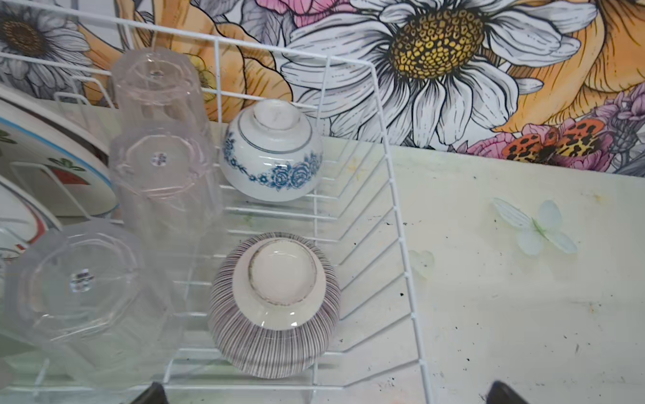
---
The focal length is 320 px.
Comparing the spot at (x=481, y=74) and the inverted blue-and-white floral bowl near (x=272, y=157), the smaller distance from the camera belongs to the inverted blue-and-white floral bowl near (x=272, y=157).
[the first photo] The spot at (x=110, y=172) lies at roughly 0.221 m from the camera.
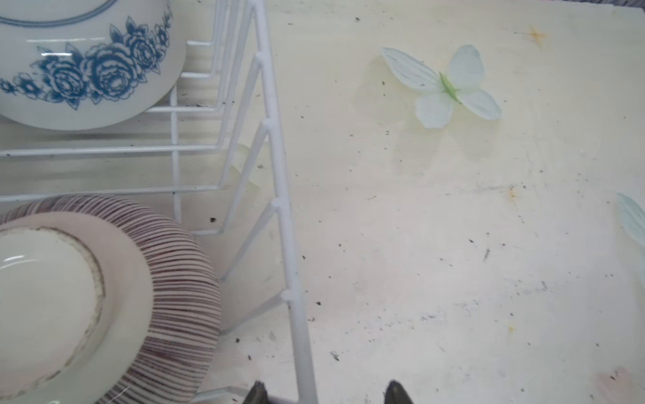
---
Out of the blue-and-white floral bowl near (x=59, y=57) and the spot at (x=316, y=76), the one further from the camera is the spot at (x=316, y=76).
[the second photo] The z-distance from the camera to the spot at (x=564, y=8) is 0.380 m.
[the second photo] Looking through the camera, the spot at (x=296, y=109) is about 0.251 m away.
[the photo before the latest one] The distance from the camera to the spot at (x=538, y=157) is 0.519 m.
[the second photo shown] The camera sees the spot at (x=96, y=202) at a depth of 0.130 m.
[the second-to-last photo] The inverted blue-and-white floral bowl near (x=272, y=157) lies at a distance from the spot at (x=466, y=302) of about 0.247 m.
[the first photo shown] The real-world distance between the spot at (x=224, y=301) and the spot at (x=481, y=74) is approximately 0.383 m.
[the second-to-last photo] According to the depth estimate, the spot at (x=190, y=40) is 0.367 m from the camera.
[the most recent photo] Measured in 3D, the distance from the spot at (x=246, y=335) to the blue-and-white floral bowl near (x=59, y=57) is 0.156 m.
